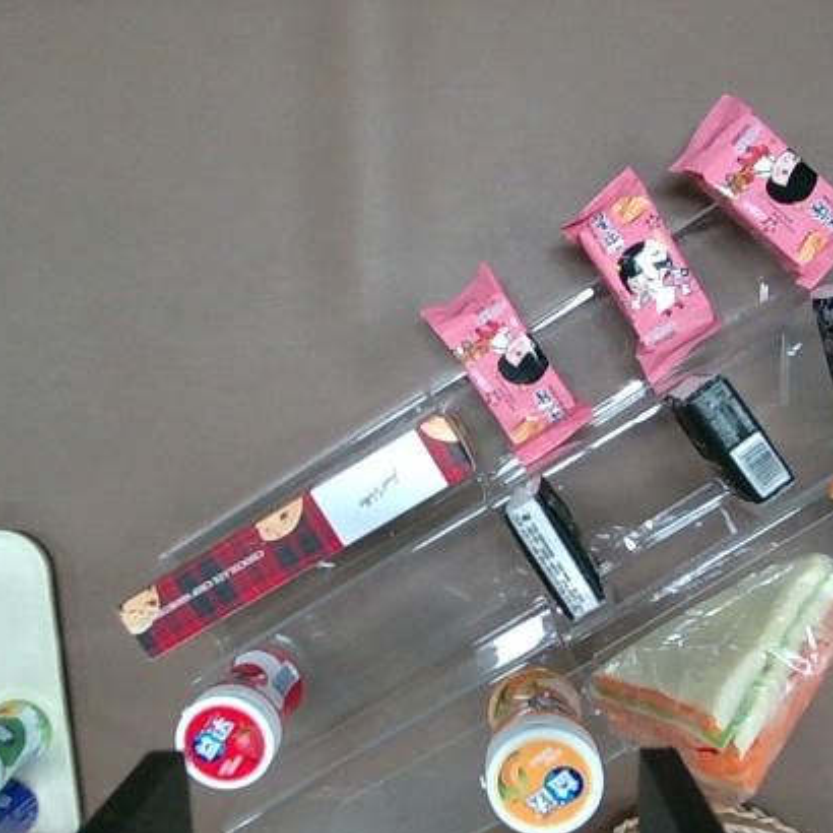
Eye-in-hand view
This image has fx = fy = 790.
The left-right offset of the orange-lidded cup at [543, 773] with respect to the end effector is four centimetres to the right.
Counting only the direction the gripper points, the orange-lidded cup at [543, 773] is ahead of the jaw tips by nineteen centimetres.
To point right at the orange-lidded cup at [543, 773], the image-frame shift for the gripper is down.
